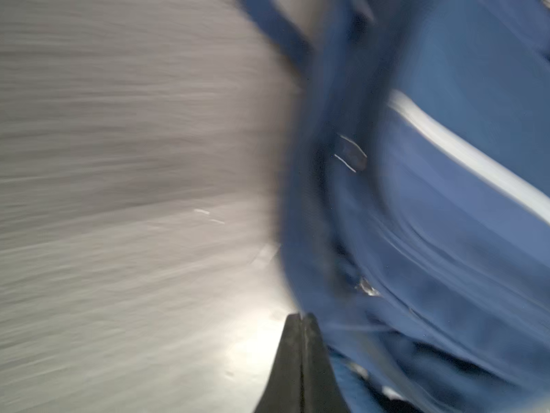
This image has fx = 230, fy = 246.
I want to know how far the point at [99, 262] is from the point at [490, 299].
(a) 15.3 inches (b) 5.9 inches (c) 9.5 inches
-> (c) 9.5 inches
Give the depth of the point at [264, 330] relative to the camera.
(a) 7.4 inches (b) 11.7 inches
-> (a) 7.4 inches
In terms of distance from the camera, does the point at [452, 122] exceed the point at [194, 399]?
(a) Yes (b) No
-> (b) No
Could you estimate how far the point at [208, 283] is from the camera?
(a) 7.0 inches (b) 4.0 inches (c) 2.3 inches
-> (a) 7.0 inches
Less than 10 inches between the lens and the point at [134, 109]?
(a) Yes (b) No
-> (a) Yes
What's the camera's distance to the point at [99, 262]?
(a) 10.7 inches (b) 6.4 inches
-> (b) 6.4 inches
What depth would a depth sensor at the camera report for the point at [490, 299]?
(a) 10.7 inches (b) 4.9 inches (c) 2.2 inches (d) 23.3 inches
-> (b) 4.9 inches
